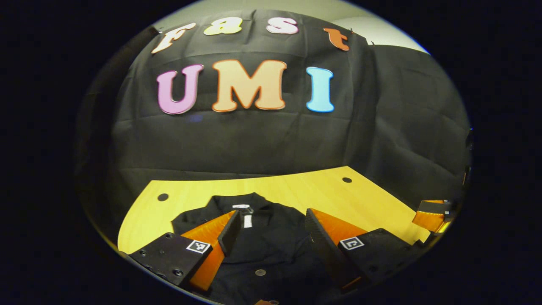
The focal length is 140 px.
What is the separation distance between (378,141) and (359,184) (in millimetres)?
346

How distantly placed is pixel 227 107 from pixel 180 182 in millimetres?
426

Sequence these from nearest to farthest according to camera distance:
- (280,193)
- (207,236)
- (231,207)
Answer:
(207,236) < (231,207) < (280,193)

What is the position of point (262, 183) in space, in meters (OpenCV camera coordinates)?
(-0.034, 0.136, 0.536)

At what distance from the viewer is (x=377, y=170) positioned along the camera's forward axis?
644mm

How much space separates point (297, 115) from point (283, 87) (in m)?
0.159

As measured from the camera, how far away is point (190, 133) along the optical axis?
55.5 centimetres

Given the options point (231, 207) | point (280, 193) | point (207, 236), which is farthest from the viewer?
point (280, 193)

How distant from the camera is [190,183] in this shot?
0.477 m

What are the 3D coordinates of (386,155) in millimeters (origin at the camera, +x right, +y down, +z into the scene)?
(714, 12, 599)

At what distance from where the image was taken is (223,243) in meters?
0.076

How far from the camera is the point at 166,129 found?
1.719ft

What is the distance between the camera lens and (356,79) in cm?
53.8

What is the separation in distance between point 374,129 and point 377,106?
16.7 centimetres

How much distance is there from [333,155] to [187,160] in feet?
2.670

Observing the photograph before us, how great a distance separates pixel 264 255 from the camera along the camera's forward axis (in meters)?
0.195

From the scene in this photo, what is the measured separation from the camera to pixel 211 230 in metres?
0.087

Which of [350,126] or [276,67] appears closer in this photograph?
[276,67]

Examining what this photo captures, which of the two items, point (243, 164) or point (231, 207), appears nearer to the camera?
point (231, 207)

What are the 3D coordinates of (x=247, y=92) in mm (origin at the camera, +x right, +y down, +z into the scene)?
(-104, -307, 523)

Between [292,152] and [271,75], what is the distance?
0.441 meters

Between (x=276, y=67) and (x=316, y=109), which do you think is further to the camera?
(x=316, y=109)

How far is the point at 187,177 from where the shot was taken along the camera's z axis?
63.0 centimetres
